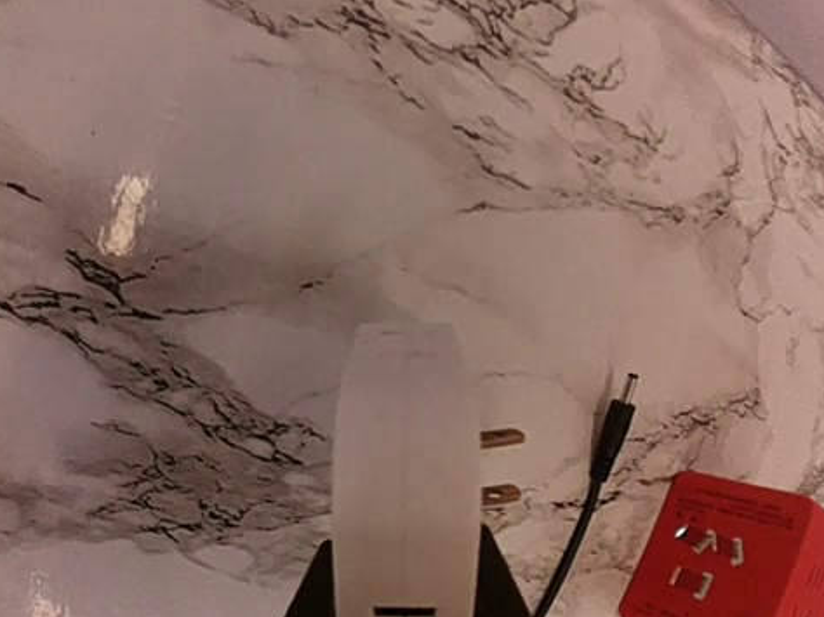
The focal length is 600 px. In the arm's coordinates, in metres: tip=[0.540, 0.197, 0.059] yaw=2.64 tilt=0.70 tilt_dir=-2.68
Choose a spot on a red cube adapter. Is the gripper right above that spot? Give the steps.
Red cube adapter: at (737, 579)
Where the gripper would land: (302, 493)
Gap right in the picture: about 0.126 m
Gap up in the picture: about -0.046 m
Picture right, in the arm's axes = (cos(yaw), sin(yaw)) = (cos(2.64), sin(2.64)) = (-0.877, 0.481)
Picture up, in the arm's axes = (-sin(yaw), cos(yaw)) = (-0.481, -0.877)
Move = gap right * picture right + gap up * picture up = 0.126 * (-0.877, 0.481) + (-0.046) * (-0.481, -0.877) = (-0.088, 0.101) m
Goal = tip + move = (0.540, 0.197) + (-0.088, 0.101) = (0.452, 0.298) m
Length of the move = sqrt((-0.088)^2 + 0.101^2) = 0.134 m
Lined up (within 0.02 m)? 0.134 >= 0.02, so no
